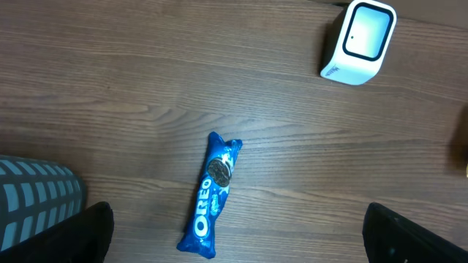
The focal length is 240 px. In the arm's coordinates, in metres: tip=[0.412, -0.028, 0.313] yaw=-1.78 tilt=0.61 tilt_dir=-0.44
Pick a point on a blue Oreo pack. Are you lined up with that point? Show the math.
Blue Oreo pack: at (197, 242)
Going straight down, the gripper lands at: (205, 176)
Error right in the picture ≈ -0.010 m
Error up in the picture ≈ -0.098 m
Picture right, in the arm's axes = (cos(yaw), sin(yaw)) = (cos(-1.78), sin(-1.78)) = (-0.208, -0.978)
Picture up, in the arm's axes = (-sin(yaw), cos(yaw)) = (0.978, -0.208)
Move = error right * picture right + error up * picture up = -0.010 * (-0.208, -0.978) + (-0.098) * (0.978, -0.208) = (-0.094, 0.030) m
New position = tip + move = (0.412, -0.028) + (-0.094, 0.030) = (0.318, 0.002) m
Length of the move = sqrt((-0.094)^2 + 0.030^2) = 0.099 m
Lined up (within 0.02 m)? 0.099 >= 0.02, so no
